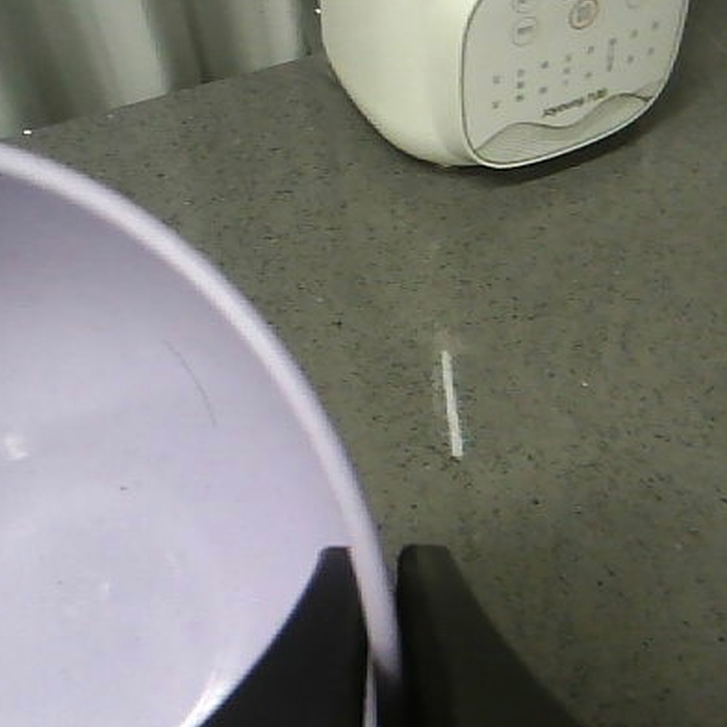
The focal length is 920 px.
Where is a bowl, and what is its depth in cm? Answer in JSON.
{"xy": [17, 525], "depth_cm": 16.7}
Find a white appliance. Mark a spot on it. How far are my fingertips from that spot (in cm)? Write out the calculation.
Where the fingertips would meet: at (384, 616), depth ≈ 12.0 cm
White appliance: at (509, 62), depth ≈ 51.8 cm
Ahead = object depth − fingertip depth = 51.8 − 12.0 = 39.8 cm
Right of the fingertips ≈ 7.0 cm
Down from the fingertips ≈ -21.2 cm
Straight-line distance = √(ahead² + right² + down²) = √(39.8² + 7.0² + (-21.2)²) = 45.6 cm
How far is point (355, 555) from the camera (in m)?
0.111
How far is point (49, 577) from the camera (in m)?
0.166
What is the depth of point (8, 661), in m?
0.166
